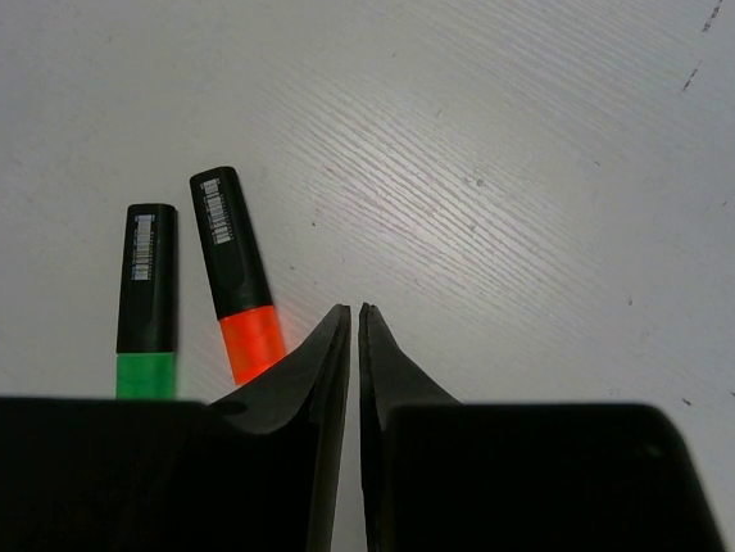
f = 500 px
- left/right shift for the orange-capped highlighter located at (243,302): Left 2.2in
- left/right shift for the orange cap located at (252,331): Left 2.0in
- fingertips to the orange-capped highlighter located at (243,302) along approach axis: 2.0in
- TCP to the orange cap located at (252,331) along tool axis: 1.6in
